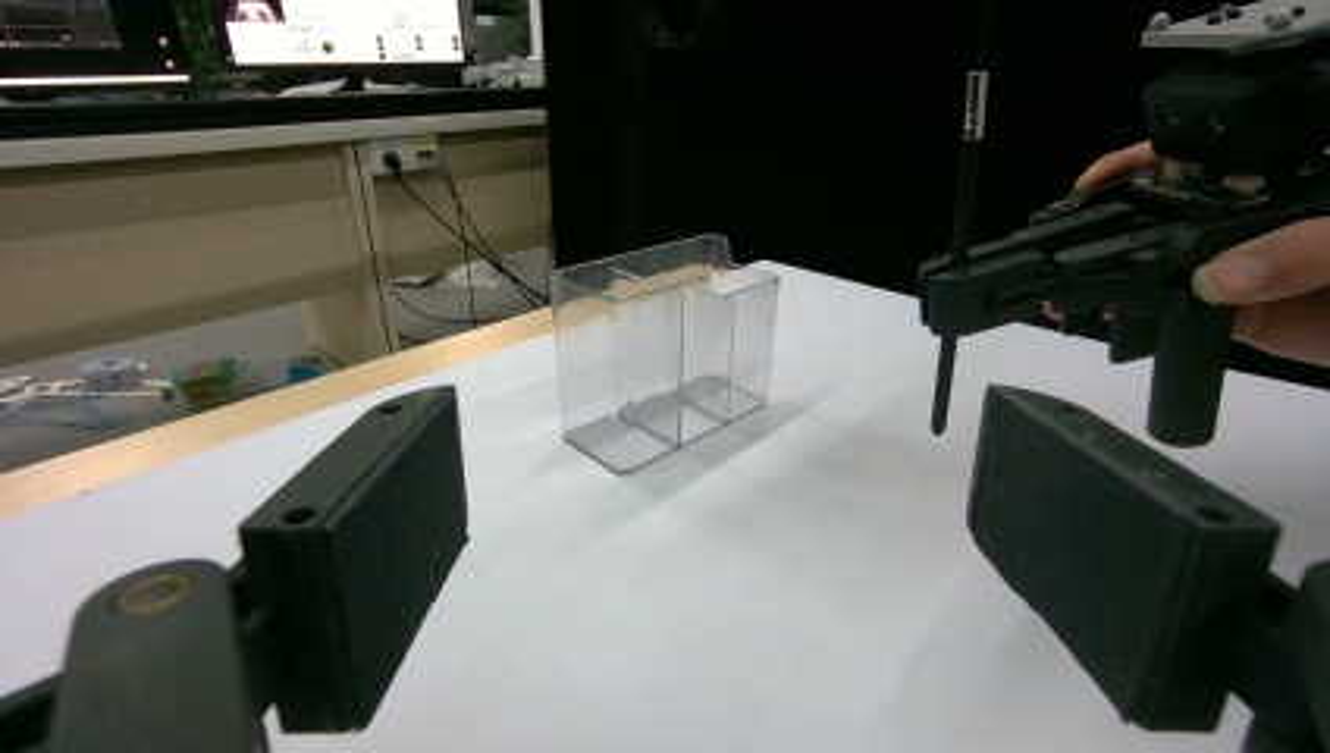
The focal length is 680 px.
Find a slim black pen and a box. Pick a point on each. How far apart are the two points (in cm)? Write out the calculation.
Slim black pen: pixel (977, 83), depth ≈ 21.6 cm
Box: pixel (663, 309), depth ≈ 34.9 cm
Gap in the image plane ≈ 11.6 cm
Depth gap = 34.9 − 21.6 = 13.3 cm
Straight-line distance = √(gap in the image plane² + depth gap²) = √(11.6² + 13.3²) = 17.6 cm
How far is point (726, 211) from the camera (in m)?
1.418
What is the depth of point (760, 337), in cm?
41.1
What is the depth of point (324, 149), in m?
1.510
